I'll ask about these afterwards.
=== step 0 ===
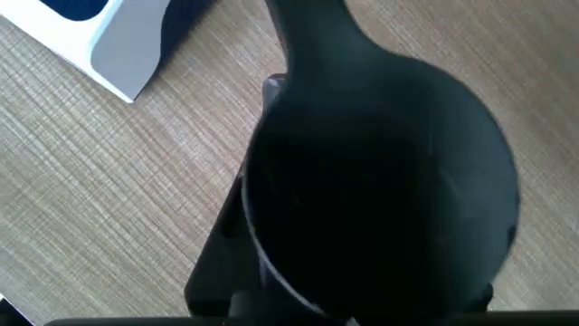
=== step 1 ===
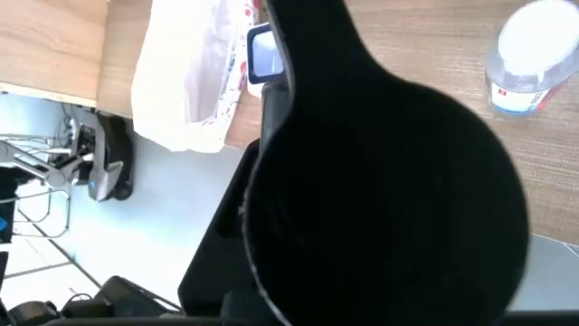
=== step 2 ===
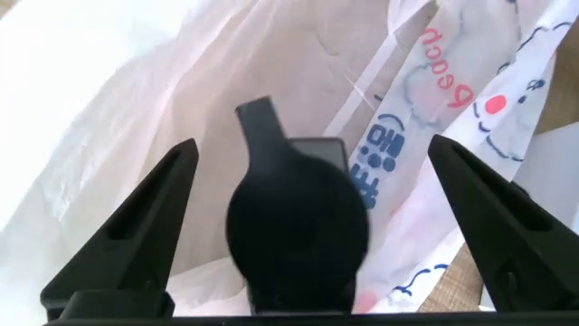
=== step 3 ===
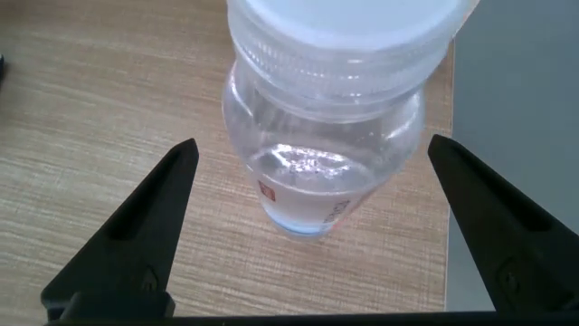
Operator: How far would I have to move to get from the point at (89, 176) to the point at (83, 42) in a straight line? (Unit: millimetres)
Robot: 143 millimetres
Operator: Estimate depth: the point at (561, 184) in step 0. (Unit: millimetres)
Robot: 190 millimetres
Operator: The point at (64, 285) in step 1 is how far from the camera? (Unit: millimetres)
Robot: 2292 millimetres
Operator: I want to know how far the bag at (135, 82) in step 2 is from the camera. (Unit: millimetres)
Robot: 222 millimetres
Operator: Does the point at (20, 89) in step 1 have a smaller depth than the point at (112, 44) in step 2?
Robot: No
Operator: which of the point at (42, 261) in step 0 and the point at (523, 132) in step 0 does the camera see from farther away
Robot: The point at (523, 132) in step 0
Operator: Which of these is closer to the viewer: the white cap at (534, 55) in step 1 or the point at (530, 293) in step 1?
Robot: The white cap at (534, 55) in step 1
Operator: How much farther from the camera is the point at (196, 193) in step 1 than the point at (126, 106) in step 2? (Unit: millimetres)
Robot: 1471 millimetres
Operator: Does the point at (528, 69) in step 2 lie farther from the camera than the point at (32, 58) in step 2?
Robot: No
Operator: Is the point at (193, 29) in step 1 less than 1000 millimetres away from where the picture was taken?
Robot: Yes
